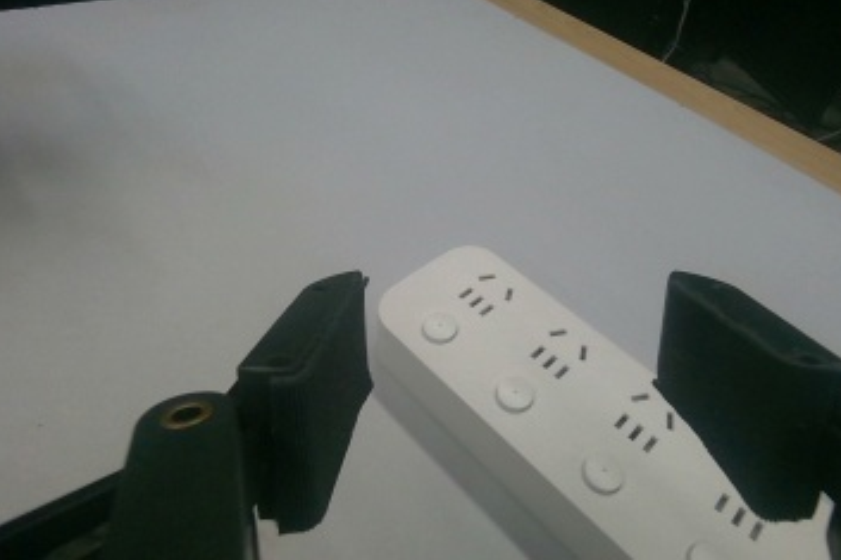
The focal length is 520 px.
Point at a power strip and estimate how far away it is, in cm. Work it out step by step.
Position in the image: (549, 392)
Edge pixels: (540, 519), (648, 370)
Apparent size = √((648 − 540)² + (519 − 370)²) = 184 px
Real size ≈ 7.2 cm
Depth = focal length × real size / apparent size = 520 × 7.2 / 184 = 20.3 cm
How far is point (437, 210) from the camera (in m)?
0.31
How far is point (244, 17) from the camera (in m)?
0.46
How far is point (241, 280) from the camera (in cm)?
26.2
